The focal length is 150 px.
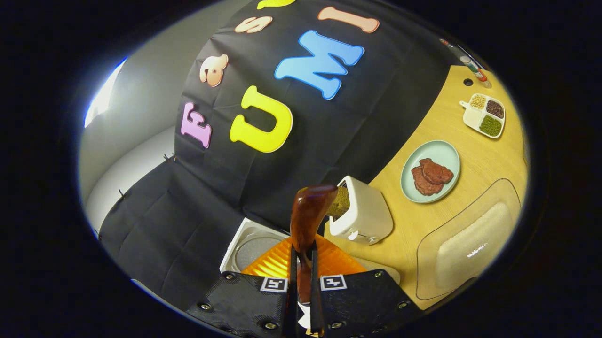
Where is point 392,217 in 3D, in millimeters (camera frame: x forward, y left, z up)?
(397, -281, -167)

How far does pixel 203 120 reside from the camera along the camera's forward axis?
2.366 ft

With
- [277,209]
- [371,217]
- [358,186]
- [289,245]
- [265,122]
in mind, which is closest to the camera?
[289,245]

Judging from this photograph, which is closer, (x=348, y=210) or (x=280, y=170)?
(x=348, y=210)

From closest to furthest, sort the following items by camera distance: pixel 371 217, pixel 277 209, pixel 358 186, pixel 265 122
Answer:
pixel 371 217 < pixel 358 186 < pixel 265 122 < pixel 277 209

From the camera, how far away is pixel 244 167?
0.812m

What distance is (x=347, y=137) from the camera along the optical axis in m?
0.607

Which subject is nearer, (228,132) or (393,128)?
(393,128)

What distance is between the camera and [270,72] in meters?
0.524

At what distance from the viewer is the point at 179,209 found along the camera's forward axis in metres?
0.839

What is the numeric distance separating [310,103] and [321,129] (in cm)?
13.4

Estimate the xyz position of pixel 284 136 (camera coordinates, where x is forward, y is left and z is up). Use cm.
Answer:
(66.7, 8.1, 17.4)

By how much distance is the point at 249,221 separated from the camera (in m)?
0.371

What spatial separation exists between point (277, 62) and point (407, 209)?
2.636 ft

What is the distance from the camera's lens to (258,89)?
0.580m

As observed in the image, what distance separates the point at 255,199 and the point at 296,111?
2.101 feet

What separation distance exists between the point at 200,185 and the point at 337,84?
1213 mm

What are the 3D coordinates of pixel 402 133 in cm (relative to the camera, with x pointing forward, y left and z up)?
(52.5, -42.4, 18.3)

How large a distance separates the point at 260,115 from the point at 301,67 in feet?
1.017

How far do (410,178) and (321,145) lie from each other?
0.401 meters

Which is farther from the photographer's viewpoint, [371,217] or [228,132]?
[228,132]

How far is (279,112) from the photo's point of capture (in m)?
0.615

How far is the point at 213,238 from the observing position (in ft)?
2.868
